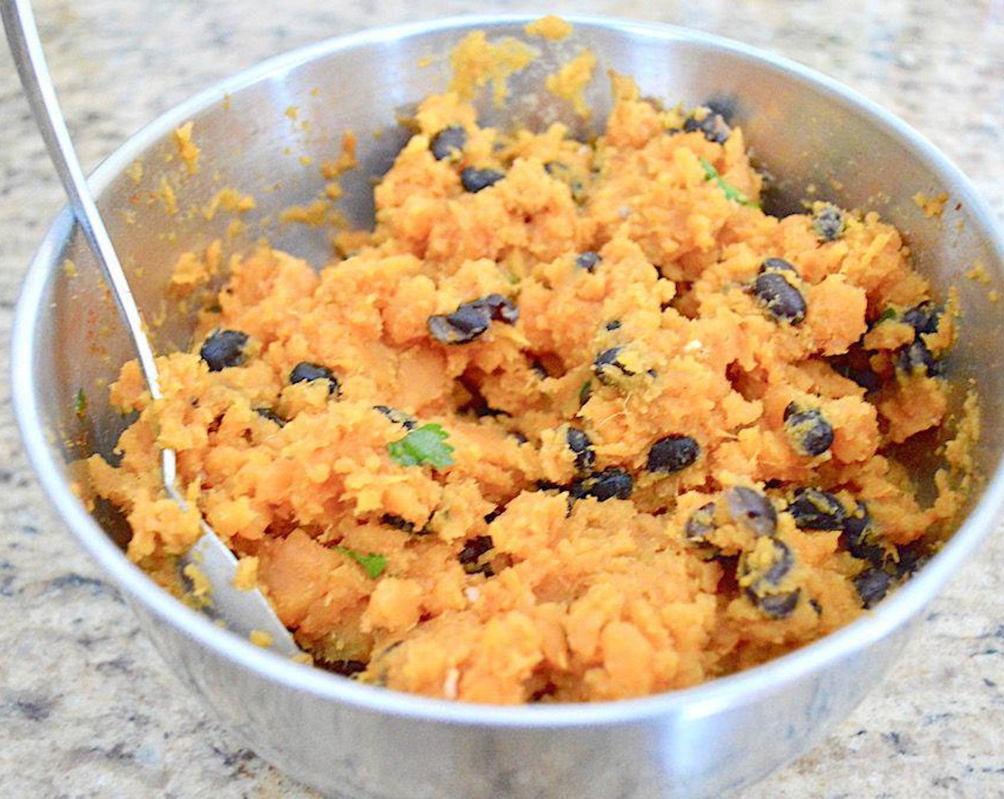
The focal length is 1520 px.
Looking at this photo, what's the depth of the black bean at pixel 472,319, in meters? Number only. 0.337
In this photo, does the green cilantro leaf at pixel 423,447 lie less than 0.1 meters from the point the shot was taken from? nope
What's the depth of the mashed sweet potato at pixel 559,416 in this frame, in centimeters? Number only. 34.2
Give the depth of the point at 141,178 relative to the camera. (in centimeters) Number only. 34.6
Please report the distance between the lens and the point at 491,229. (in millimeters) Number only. 365
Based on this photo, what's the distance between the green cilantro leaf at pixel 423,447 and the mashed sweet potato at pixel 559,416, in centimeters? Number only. 3.9
